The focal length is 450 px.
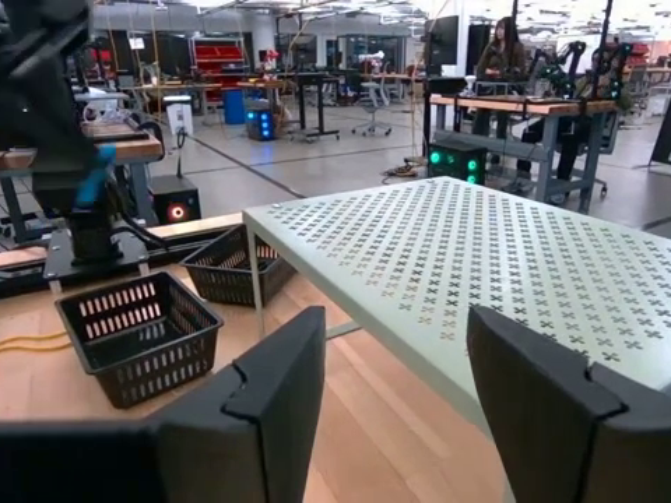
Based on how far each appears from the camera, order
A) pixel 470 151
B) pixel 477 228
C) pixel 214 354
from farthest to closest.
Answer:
1. pixel 470 151
2. pixel 214 354
3. pixel 477 228

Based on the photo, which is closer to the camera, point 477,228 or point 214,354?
point 477,228

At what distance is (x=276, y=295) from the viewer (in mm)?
573

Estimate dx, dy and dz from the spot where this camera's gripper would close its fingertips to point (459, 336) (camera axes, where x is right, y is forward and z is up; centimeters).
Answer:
(4.0, 9.4, -2.1)

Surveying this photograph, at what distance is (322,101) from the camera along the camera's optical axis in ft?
17.191

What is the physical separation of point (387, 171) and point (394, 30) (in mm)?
1961

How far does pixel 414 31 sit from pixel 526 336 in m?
5.518

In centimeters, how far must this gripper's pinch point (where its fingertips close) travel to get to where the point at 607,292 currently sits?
18.1

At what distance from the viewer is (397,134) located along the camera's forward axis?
535.4 centimetres

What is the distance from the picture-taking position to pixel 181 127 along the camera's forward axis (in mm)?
5068

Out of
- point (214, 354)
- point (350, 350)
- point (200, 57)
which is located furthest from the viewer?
point (200, 57)

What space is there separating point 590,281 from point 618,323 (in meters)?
0.048

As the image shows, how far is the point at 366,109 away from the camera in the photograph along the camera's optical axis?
5487 millimetres

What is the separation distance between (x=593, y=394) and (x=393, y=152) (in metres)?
4.842

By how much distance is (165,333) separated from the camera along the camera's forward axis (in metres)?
0.504

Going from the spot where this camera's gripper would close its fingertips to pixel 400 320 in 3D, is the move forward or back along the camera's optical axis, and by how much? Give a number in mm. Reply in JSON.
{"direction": "forward", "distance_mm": 109}

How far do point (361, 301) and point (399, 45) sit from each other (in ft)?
17.590

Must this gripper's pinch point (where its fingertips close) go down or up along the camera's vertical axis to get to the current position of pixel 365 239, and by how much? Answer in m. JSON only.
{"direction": "up", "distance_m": 0.026}

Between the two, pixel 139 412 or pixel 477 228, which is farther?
pixel 139 412

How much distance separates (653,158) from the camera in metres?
4.842

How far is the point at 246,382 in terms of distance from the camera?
2.72 inches

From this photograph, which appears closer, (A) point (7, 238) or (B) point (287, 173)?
(A) point (7, 238)

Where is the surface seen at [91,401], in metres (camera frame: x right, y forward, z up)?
(-0.211, 0.404, -0.130)

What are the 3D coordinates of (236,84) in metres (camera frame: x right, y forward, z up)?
(-1.105, 5.160, 1.885)

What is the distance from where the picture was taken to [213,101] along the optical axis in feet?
17.886

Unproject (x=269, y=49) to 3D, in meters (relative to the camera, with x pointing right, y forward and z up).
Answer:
(-0.733, 5.066, 2.250)

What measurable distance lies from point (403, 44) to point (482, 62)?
1.946 meters
